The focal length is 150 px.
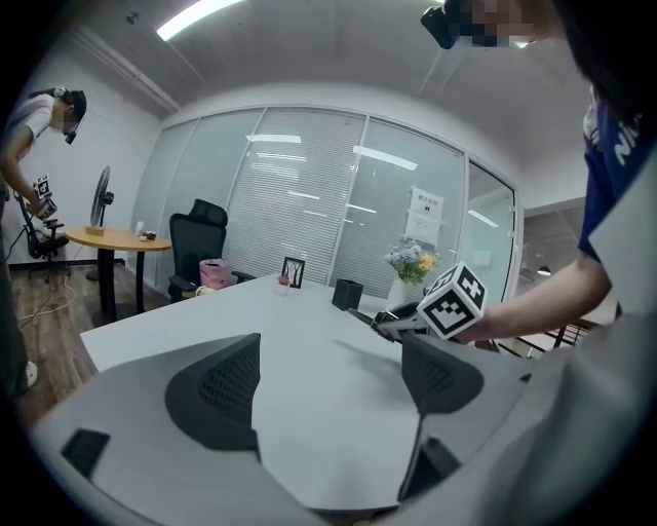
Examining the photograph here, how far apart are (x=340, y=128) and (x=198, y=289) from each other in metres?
1.769

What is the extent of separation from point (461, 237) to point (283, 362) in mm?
1624

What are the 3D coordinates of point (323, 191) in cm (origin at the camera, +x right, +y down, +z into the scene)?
(-5.8, -58.5, 120.7)

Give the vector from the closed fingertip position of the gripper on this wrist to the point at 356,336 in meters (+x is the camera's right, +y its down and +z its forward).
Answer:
(0.067, 0.161, 0.315)

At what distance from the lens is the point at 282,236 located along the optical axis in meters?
1.236

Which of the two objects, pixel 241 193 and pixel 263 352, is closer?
pixel 263 352

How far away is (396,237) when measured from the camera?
1206mm

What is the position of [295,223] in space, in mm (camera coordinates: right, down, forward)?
(-292, -322, 1227)

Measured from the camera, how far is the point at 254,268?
1.258m

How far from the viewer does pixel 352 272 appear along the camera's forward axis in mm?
1231

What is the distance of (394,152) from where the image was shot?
46.22 inches

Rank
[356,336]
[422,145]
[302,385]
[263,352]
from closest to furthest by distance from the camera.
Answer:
[302,385] < [263,352] < [356,336] < [422,145]

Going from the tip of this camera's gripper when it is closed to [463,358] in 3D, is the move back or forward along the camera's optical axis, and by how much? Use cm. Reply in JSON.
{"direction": "back", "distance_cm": 6.8}

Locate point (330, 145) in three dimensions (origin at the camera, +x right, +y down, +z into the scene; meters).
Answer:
(-0.008, -1.046, 1.190)

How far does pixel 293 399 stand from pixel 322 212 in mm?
1199

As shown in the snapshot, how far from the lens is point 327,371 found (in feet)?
0.844

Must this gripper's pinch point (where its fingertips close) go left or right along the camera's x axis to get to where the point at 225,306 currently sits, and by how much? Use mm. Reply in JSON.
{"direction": "left", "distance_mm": 309}

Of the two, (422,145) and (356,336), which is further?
(422,145)

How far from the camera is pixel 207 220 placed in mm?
981

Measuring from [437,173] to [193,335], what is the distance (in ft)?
6.075

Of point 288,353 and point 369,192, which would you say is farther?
point 369,192

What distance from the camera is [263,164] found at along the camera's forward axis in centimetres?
121.8

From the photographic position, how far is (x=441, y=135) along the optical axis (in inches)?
44.32

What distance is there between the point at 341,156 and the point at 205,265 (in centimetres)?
140.2

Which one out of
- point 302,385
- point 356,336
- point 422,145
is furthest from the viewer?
point 422,145

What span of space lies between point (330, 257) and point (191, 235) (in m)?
1.056

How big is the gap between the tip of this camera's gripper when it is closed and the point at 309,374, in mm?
198
